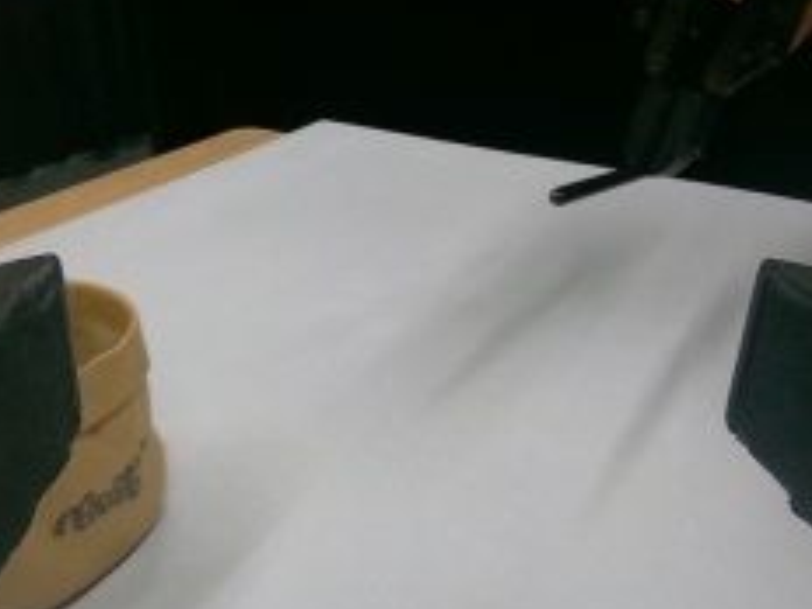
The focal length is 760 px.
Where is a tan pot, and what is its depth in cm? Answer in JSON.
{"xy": [99, 505], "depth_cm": 22.9}
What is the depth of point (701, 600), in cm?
24.1
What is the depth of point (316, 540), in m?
0.263
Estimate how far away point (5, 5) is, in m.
2.196
